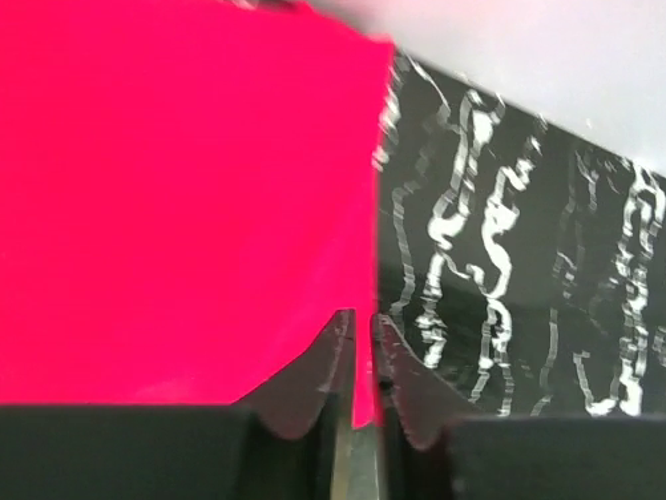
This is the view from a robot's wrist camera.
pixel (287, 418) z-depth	0.075 m
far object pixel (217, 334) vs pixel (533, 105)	Pixel (533, 105)
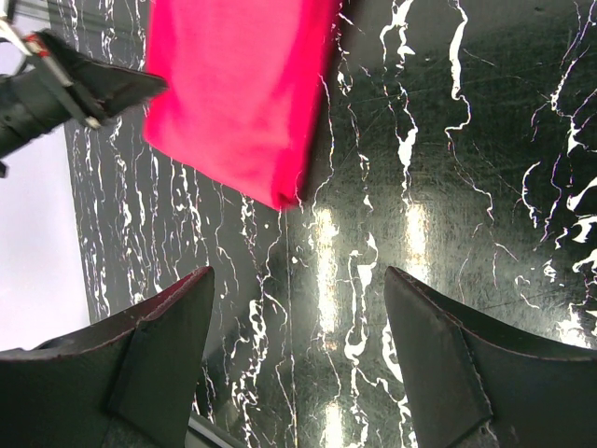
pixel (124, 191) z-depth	0.583 m
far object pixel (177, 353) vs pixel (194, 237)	Pixel (194, 237)
